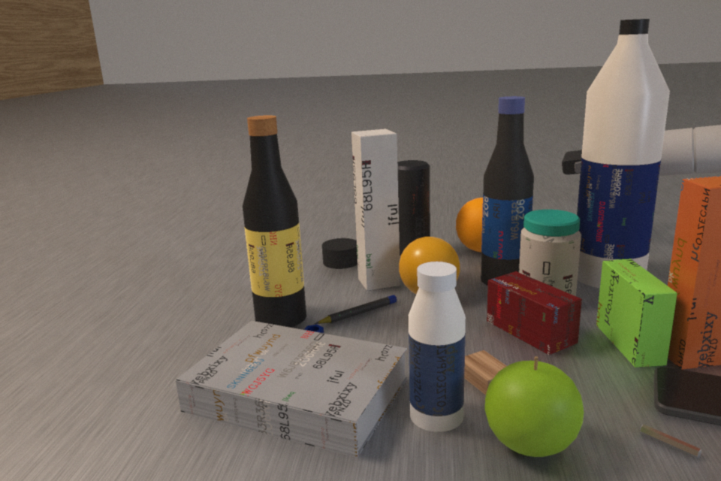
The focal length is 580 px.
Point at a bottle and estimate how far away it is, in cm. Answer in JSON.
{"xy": [436, 350], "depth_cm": 45.0}
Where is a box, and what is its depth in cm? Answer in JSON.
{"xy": [635, 312], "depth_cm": 54.3}
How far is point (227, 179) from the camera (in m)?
1.38
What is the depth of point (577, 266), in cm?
66.9
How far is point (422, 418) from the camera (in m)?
0.48
